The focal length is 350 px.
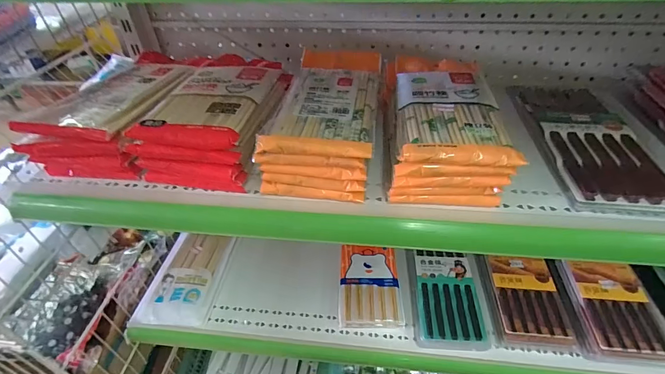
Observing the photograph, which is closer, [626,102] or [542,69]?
[626,102]

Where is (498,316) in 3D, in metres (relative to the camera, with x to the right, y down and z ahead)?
(0.286, 0.223, 0.604)

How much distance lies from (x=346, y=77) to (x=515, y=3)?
1.007 ft

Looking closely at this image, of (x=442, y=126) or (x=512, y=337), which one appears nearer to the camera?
(x=442, y=126)

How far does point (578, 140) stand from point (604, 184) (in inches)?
3.24

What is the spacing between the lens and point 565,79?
1.976 feet

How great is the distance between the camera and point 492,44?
0.583m

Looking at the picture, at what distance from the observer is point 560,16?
0.543 m

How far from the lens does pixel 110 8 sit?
0.574 m

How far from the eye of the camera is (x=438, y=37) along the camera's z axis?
0.586 meters

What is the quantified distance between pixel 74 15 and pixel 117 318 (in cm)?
52.6

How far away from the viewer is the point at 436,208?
1.261 ft

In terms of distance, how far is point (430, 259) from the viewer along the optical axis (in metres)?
0.678

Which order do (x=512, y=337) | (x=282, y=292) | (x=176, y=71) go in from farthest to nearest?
(x=282, y=292) > (x=512, y=337) > (x=176, y=71)

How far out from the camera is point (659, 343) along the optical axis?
53.6 cm

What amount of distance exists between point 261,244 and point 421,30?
506 mm

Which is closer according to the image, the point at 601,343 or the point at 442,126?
the point at 442,126

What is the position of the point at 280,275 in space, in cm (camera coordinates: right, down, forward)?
(-10.3, 17.5, 69.2)

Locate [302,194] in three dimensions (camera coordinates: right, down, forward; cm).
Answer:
(-3.4, 0.9, 39.1)

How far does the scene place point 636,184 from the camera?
37.6cm

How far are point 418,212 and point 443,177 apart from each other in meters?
0.056

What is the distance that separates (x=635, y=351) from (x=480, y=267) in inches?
9.79

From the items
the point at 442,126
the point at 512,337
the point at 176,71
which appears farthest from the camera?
the point at 512,337
